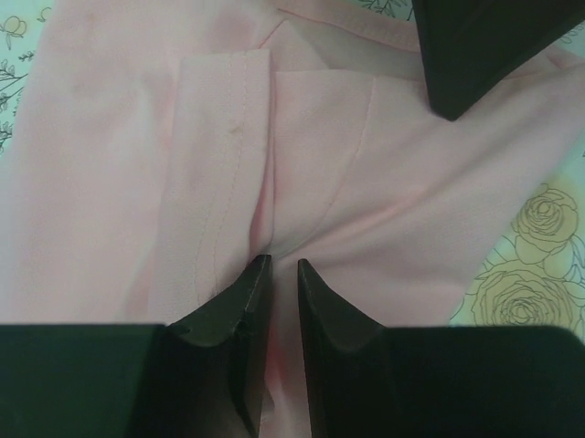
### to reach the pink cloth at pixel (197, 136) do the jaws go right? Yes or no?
no

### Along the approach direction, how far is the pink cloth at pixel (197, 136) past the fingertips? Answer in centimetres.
4.2

